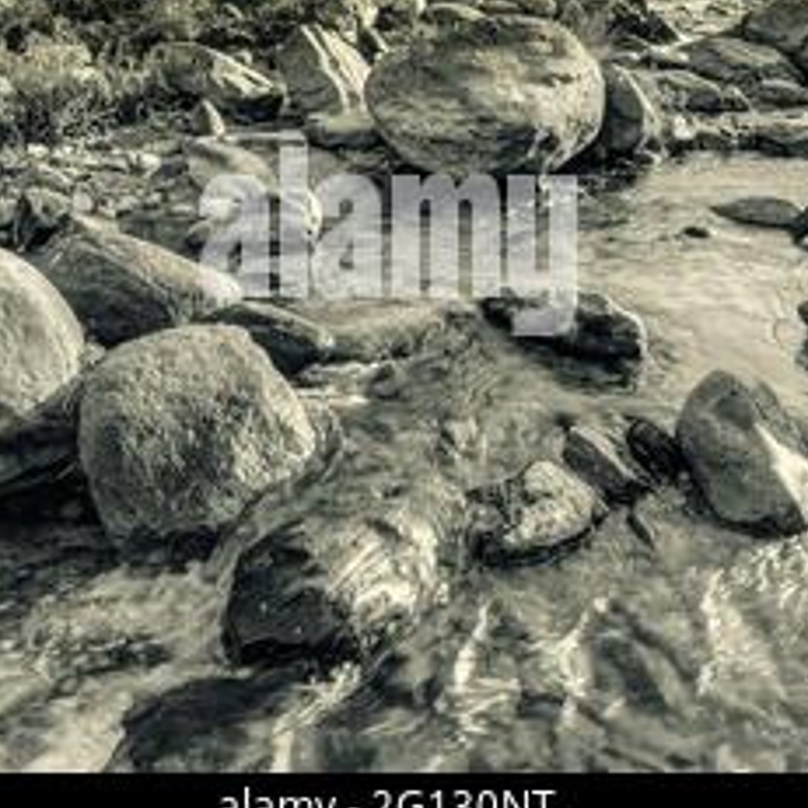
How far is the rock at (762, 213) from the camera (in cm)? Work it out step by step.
Edge pixels: (710, 208), (801, 216)
Physical size ≈ 35.6 cm
Size in the image = √((801 − 710)² + (216 − 208)²) = 91 px
Focal length ≈ 1150 px
Distance = focal length × physical size / size in the image = 1150 × 35.6 / 91 = 449.9 cm
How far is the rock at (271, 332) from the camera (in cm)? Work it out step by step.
Edge pixels: (209, 317), (334, 352)
Physical size ≈ 36.3 cm
Size in the image = √((334 − 209)² + (352 − 317)²) = 130 px
Distance = focal length × physical size / size in the image = 1150 × 36.3 / 130 = 321.1 cm
